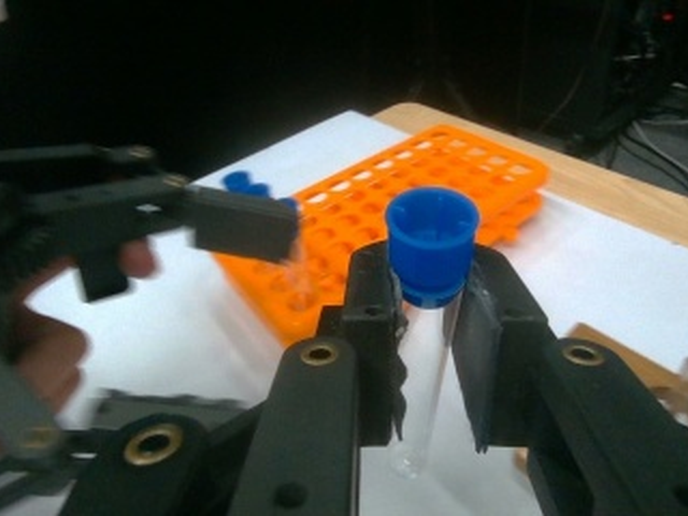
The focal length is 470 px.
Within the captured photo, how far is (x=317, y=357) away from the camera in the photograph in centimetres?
7.3

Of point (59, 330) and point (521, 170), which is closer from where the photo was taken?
point (59, 330)

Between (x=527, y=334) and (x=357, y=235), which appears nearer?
(x=527, y=334)

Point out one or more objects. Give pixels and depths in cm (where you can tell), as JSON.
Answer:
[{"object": "clear test tube", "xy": [428, 267]}, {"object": "orange rack", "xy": [413, 166], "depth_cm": 38.7}]

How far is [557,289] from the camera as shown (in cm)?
31.9

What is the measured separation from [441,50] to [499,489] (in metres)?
1.472

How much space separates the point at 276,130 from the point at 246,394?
108.8 centimetres

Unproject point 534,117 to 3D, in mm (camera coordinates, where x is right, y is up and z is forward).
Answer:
(617, 457, 1466)

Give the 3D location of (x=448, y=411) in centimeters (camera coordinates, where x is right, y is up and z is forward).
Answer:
(6.0, -8.8, 26.3)

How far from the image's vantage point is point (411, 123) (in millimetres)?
582

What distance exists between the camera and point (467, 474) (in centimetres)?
23.6

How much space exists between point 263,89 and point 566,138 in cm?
99.3

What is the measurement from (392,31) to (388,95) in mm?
197

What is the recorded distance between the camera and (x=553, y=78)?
4.478 ft

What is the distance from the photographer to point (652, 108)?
1.730 m

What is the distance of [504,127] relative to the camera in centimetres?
149.3

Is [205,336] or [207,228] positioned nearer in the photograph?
[207,228]

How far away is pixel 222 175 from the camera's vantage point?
0.518 m
